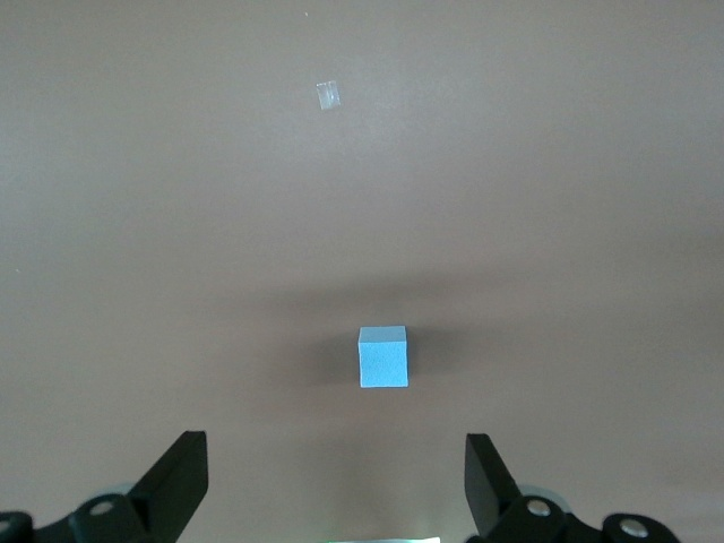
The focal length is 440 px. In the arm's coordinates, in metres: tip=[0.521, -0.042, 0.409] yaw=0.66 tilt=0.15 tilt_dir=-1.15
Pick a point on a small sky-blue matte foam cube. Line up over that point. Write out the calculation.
Small sky-blue matte foam cube: at (382, 344)
Going straight down, the gripper lands at: (368, 249)
Gap right in the picture ≈ 0.017 m
Gap up in the picture ≈ -0.105 m
Picture right, in the arm's axes = (cos(yaw), sin(yaw)) = (cos(0.66), sin(0.66)) = (0.790, 0.613)
Picture up, in the arm's axes = (-sin(yaw), cos(yaw)) = (-0.613, 0.790)
Move = gap right × picture right + gap up × picture up = 0.017 × (0.790, 0.613) + (-0.105) × (-0.613, 0.790) = (0.078, -0.073) m
New position = tip + move = (0.521, -0.042) + (0.078, -0.073) = (0.599, -0.115) m
Length of the move = √(0.078² + (-0.073)²) = 0.107 m
Lined up before the move (within 0.02 m)? 0.107 ≥ 0.02, so no
